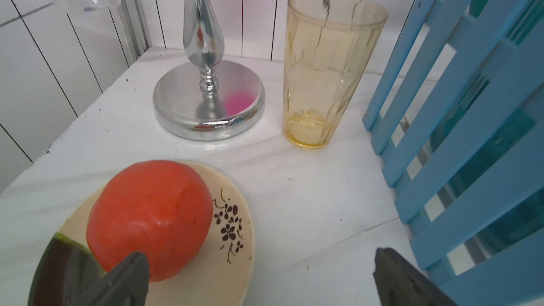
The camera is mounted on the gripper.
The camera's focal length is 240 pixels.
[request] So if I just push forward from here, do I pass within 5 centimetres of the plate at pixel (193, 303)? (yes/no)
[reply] no
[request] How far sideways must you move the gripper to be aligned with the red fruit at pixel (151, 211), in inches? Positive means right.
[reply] -2.3
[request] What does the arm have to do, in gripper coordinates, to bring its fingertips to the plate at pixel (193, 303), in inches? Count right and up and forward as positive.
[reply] -1.5, -3.4, 1.1
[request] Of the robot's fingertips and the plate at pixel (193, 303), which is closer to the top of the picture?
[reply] the robot's fingertips
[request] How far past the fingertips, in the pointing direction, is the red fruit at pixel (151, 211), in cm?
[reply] 4.0
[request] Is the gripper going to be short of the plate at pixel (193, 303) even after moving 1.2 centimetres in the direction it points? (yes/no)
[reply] yes
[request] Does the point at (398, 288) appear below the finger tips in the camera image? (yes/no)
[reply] yes
